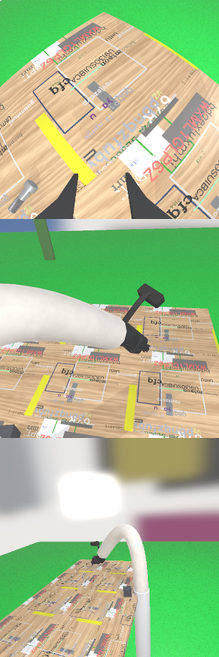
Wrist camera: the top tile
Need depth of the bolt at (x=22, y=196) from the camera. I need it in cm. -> I'd estimate 16 cm.
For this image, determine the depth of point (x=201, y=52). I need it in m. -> Looks like 1.41 m.
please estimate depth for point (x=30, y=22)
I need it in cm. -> I'd estimate 187 cm.
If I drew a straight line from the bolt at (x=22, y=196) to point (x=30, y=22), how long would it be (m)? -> Best guess: 2.43 m.
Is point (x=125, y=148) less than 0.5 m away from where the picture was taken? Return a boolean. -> True
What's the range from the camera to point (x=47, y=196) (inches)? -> 7 in from the camera.
